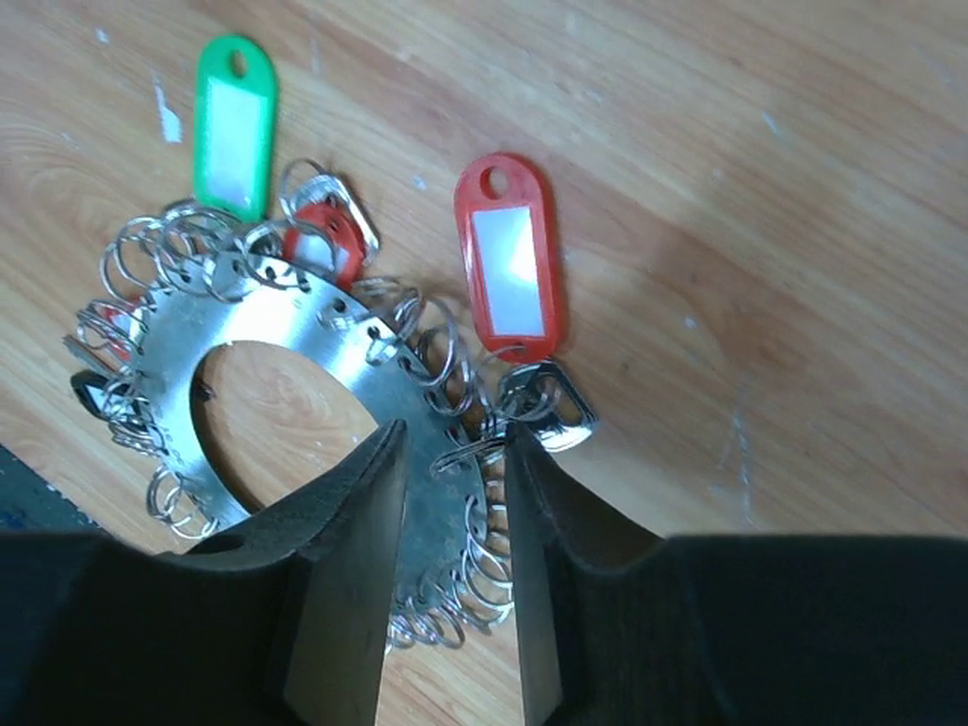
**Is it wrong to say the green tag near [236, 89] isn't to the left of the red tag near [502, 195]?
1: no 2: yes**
2: yes

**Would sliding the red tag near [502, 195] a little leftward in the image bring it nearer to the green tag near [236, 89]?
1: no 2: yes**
2: yes

